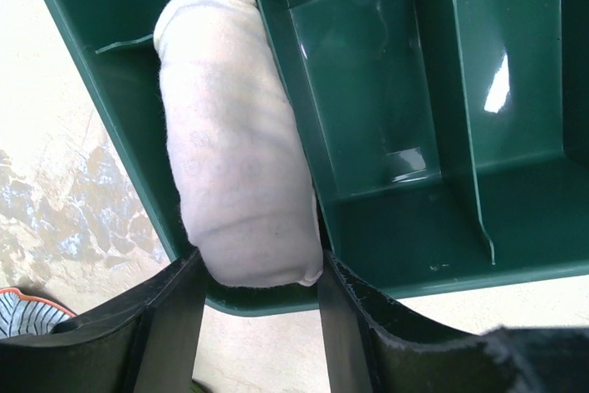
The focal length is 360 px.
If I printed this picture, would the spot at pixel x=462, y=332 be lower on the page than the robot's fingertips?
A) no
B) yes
B
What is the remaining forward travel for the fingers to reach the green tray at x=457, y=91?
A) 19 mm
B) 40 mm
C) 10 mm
B
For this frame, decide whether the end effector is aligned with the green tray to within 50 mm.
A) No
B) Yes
A
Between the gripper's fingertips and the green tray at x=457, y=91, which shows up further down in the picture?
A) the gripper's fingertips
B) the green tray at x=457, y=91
A
